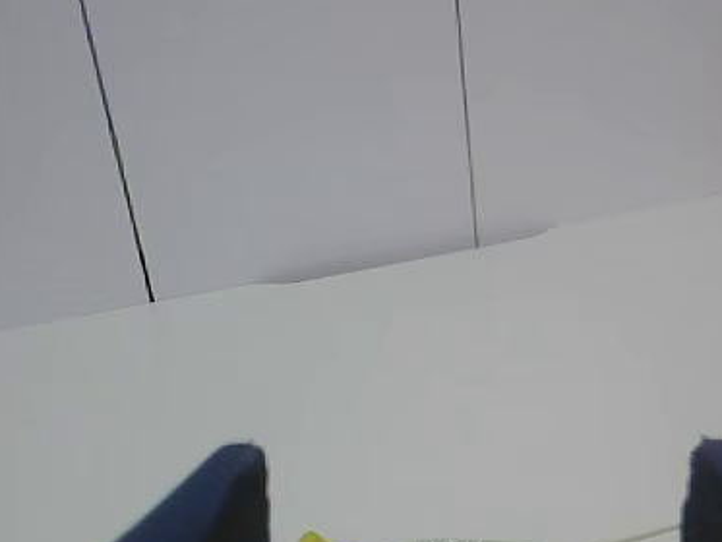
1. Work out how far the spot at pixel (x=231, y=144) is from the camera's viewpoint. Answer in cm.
107.6 cm
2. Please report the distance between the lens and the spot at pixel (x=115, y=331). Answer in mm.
1065 mm
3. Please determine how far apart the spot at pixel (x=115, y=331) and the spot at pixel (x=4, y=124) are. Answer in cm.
24.1 cm
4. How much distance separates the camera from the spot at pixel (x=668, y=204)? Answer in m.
1.211 m
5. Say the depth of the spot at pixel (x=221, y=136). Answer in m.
1.071 m
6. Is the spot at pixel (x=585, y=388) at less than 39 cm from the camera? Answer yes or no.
No
